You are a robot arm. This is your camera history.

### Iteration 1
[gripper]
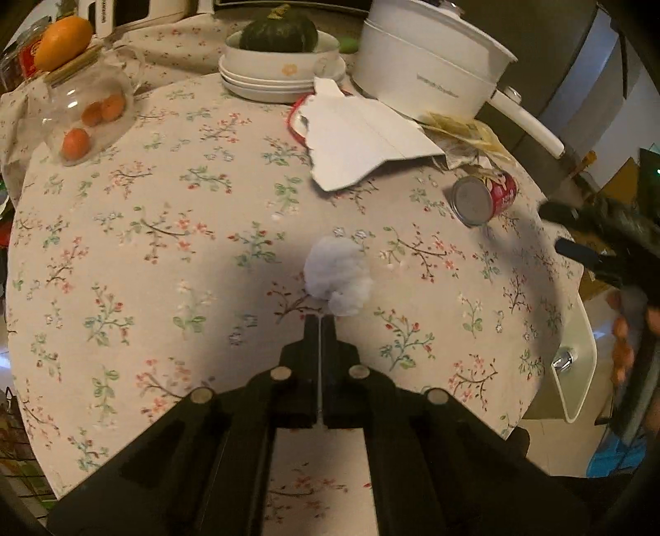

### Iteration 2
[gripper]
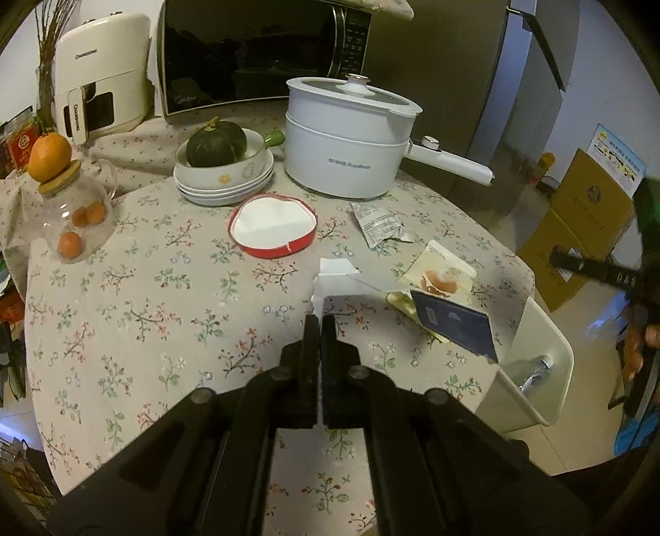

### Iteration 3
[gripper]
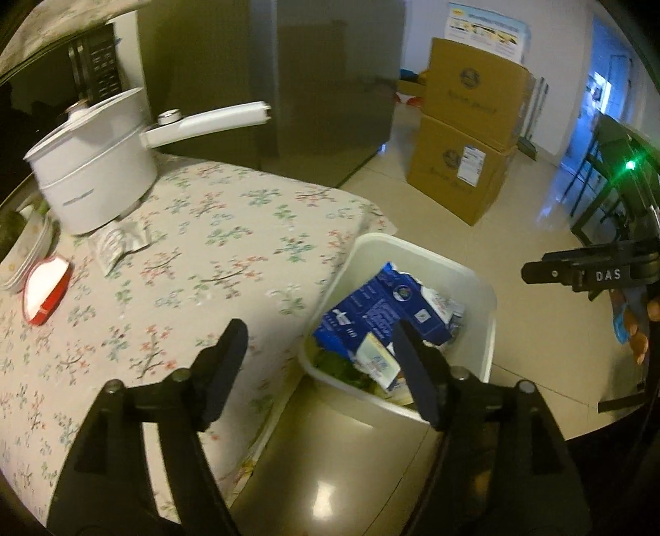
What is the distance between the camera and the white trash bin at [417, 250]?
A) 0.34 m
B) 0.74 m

A)

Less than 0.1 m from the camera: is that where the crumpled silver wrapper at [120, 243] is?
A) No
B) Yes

A)

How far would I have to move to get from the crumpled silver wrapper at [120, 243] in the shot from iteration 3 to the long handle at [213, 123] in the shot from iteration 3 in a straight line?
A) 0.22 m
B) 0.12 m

A)

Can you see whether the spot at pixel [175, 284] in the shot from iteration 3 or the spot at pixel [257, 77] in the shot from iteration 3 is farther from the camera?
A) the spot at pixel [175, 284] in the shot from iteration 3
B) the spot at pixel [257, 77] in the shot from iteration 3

B)

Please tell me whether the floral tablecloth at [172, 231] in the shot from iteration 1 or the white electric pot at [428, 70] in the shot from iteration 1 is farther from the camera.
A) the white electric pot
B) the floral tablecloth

A)

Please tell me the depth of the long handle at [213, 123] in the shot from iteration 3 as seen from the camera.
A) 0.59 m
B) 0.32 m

B)

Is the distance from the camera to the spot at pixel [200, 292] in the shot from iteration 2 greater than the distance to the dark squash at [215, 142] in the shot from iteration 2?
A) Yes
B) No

B)

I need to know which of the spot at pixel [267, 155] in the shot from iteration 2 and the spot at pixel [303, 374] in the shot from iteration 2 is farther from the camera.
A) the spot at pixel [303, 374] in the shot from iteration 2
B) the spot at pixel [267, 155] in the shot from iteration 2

B)

